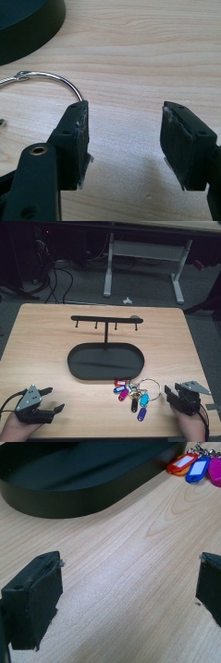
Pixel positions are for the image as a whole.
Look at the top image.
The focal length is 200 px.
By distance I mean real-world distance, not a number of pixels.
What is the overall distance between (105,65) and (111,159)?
8.1 centimetres

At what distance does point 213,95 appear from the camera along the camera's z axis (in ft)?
0.479

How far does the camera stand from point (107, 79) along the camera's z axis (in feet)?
0.519

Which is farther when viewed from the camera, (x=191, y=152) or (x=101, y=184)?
(x=101, y=184)

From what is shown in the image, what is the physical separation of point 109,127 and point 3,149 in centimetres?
7.2

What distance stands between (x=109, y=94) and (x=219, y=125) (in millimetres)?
79

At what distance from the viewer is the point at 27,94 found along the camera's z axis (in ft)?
0.506

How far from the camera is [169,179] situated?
0.116 metres

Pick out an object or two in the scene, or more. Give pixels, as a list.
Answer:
- ring [52,76]

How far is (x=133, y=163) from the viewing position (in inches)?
4.79

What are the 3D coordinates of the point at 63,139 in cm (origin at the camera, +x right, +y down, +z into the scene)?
(-1.7, 1.0, 7.1)

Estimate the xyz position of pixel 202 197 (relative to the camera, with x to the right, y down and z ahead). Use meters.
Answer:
(0.050, 0.048, 0.110)

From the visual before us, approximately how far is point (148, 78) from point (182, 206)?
9.2cm

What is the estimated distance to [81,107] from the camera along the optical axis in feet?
0.309

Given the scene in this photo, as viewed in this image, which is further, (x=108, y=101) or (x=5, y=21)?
(x=5, y=21)

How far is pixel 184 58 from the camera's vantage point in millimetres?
168

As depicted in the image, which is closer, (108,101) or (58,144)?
(58,144)

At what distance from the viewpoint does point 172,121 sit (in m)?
0.088
